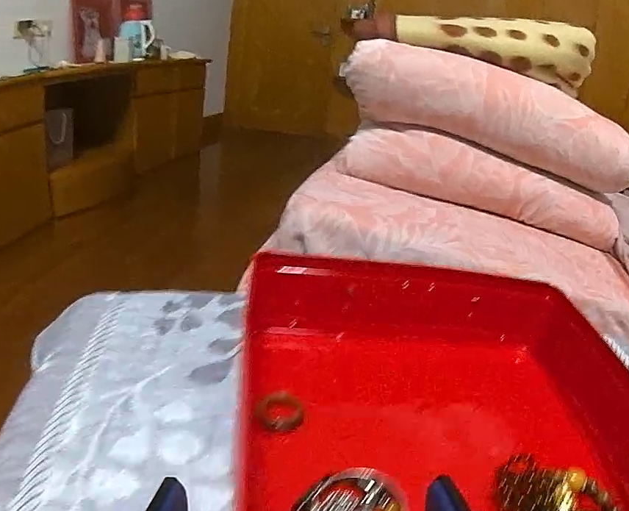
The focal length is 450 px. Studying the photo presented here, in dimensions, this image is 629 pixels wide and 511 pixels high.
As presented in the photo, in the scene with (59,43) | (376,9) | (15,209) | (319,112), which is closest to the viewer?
(15,209)

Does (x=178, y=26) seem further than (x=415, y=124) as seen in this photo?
Yes

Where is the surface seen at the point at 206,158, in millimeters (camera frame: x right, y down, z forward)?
(-668, -637, 2783)

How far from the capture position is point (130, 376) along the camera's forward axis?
0.273 metres

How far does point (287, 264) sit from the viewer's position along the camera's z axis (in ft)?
1.034

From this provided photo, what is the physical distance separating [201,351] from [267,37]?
152.55 inches

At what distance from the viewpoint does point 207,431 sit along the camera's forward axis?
240 mm

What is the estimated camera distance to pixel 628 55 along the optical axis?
251.5cm

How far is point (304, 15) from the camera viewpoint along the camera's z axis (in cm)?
344.9

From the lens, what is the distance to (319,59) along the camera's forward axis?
3565mm

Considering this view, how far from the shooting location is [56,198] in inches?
62.72

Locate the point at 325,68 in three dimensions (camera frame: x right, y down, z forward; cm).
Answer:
(9.2, -158.9, 358.2)

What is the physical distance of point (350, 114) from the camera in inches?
144.44

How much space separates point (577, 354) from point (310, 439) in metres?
0.216

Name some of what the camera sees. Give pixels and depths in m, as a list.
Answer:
- grey leaf-patterned bench [101, 409]: 0.242 m

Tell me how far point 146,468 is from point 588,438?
0.983 ft

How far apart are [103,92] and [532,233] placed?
198.1 centimetres

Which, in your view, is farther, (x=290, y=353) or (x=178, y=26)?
(x=178, y=26)
